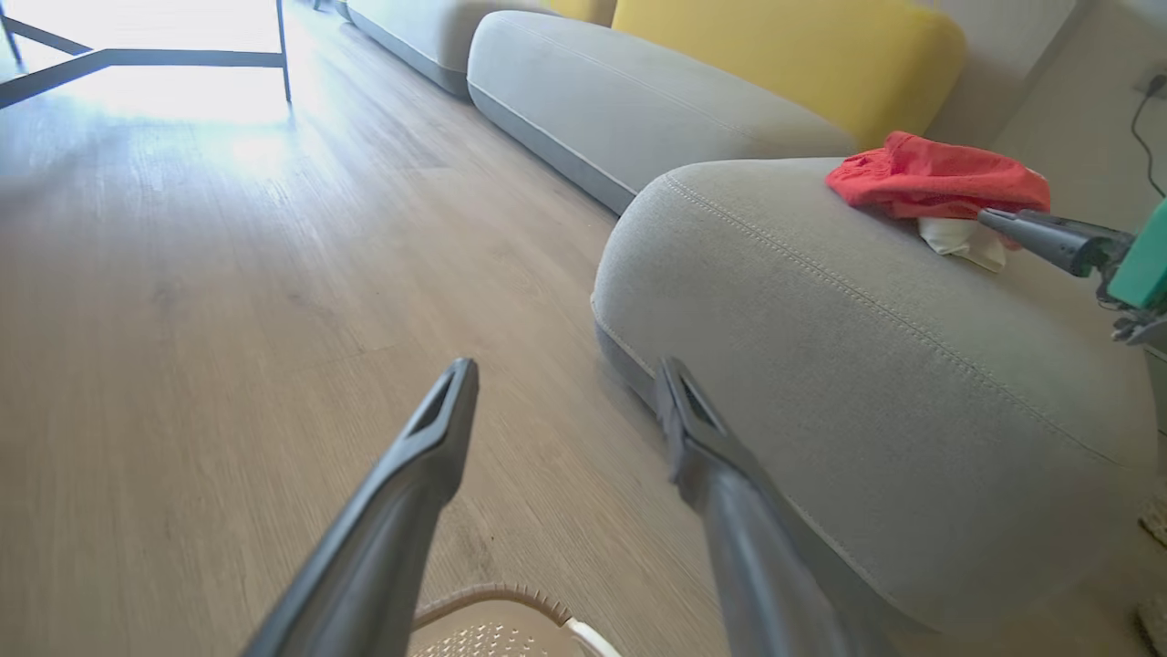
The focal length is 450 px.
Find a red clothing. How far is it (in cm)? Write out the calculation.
Position in the image: (922, 179)
Opposite edges: (933, 216), (949, 145)
Apparent size = sqrt((949 - 933)**2 + (216 - 145)**2) = 73 px
Physical size ~ 7.0 cm
Distance from the camera = focal length * physical size / apparent size = 450 * 7.0 / 73 = 43.2 cm
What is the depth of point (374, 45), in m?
1.909
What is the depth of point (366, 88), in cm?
146.3
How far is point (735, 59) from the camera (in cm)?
132.0
